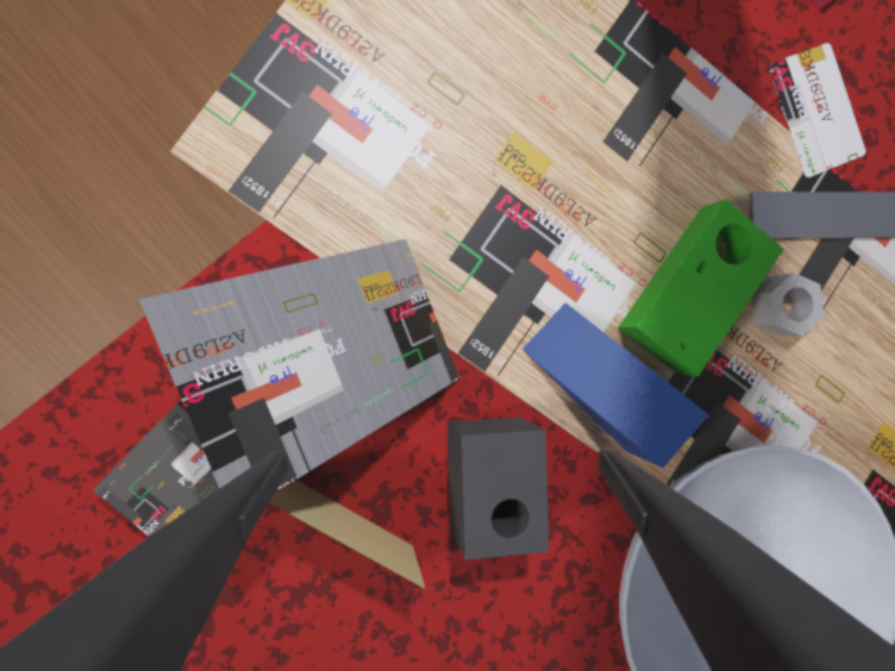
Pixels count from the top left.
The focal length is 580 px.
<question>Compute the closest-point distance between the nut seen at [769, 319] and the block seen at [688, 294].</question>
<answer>14 mm</answer>
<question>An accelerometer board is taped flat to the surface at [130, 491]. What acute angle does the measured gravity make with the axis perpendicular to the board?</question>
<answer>0 degrees</answer>
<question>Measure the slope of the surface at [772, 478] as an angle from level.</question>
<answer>41 degrees</answer>
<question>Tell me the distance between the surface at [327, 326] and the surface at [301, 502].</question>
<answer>105 mm</answer>
